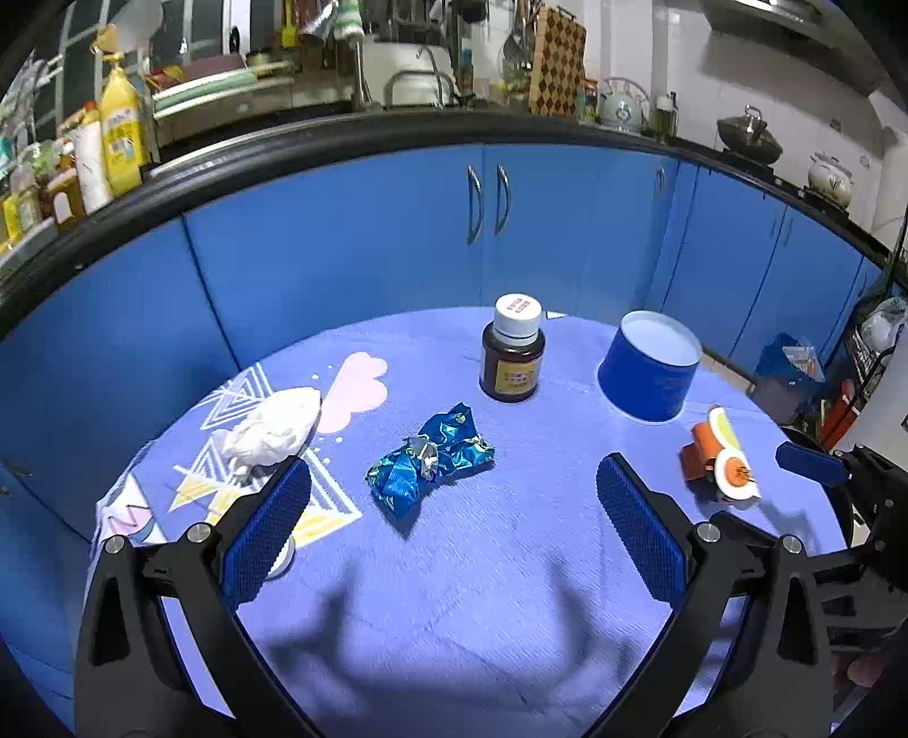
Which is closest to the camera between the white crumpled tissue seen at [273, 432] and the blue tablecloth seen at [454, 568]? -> the blue tablecloth
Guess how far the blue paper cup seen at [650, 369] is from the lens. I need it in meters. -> 0.213 m
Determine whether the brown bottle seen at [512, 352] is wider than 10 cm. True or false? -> false
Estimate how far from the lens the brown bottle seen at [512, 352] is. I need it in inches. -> 8.8 in
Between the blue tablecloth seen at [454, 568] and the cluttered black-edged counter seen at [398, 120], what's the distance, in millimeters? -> 423 mm
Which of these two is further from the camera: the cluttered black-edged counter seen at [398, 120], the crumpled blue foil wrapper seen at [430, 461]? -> the cluttered black-edged counter
